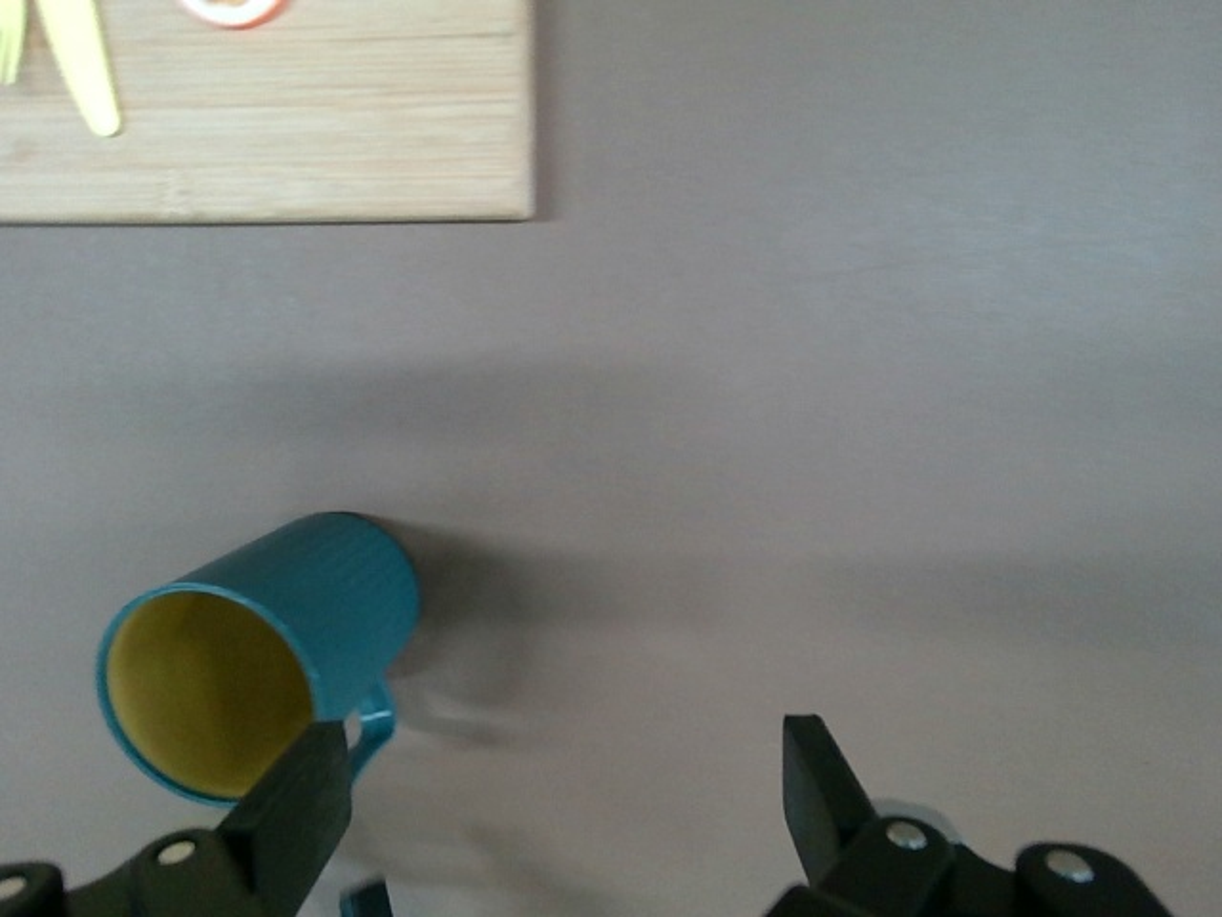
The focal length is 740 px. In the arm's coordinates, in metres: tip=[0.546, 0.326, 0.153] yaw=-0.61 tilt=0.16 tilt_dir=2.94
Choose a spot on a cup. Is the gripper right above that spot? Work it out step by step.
Cup: pixel (176, 673)
Going straight down, the gripper lands at: (639, 539)
Error right in the image: about -0.169 m
Error up in the image: about -0.039 m
Image right, in the arm's axes = (cos(yaw), sin(yaw)) = (cos(-0.61), sin(-0.61)) = (0.820, -0.573)
Image up, in the arm's axes = (-sin(yaw), cos(yaw)) = (0.573, 0.820)
Move = error right * image right + error up * image up = -0.169 * (0.820, -0.573) + (-0.039) * (0.573, 0.820) = (-0.161, 0.065) m
Target = tip + move = (0.546, 0.326) + (-0.161, 0.065) = (0.385, 0.391) m
Distance to move = sqrt((-0.161)^2 + 0.065^2) = 0.174 m
Lined up (within 0.02 m)? 0.174 >= 0.02, so no
